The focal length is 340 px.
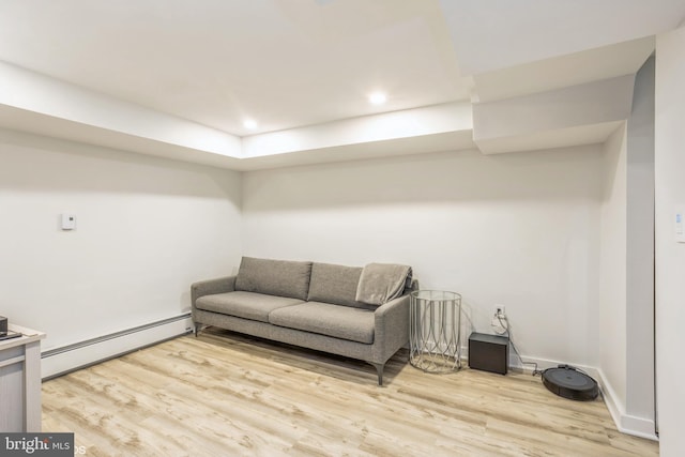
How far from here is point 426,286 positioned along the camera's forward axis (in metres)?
3.44

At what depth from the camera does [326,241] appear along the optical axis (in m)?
4.00

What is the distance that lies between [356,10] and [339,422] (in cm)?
235

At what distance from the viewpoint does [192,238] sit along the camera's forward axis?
13.2ft

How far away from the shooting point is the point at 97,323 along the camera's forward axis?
10.3 feet

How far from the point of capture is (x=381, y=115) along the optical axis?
9.88 ft

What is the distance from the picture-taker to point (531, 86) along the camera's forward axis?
216 cm

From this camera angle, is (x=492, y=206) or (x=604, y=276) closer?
(x=604, y=276)

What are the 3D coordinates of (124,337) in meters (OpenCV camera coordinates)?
(-2.13, 1.07, 3.32)

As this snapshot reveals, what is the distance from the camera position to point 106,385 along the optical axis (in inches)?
105

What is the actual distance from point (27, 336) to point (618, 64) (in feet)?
11.9

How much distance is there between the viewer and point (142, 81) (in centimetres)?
238

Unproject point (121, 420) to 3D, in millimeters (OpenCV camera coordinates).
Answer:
(-1439, 1247, 2215)

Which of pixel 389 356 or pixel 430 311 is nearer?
pixel 389 356

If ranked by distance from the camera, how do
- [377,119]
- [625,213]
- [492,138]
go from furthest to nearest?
[377,119] → [492,138] → [625,213]

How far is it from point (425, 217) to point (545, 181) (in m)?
1.08

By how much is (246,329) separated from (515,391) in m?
2.47

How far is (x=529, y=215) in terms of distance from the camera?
2980 millimetres

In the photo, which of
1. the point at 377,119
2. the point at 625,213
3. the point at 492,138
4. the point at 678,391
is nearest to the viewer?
the point at 678,391

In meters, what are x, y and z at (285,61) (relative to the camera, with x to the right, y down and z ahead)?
(-0.35, -1.03, 2.09)

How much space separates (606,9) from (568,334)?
8.24 ft

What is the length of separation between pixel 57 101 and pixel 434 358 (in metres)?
3.67
